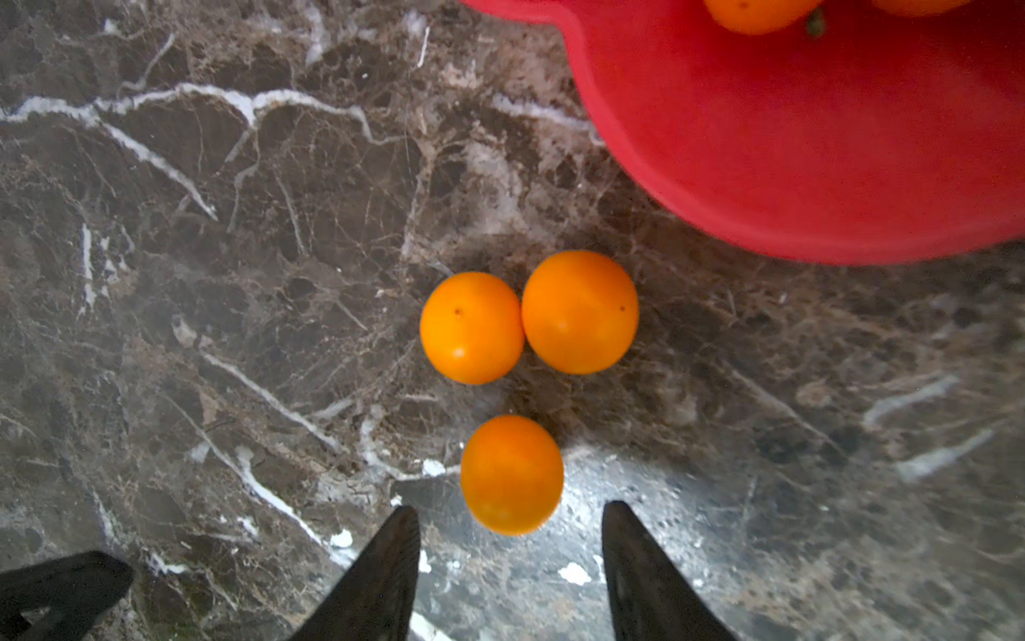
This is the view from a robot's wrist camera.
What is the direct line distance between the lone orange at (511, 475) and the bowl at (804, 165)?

Just about 95 mm.

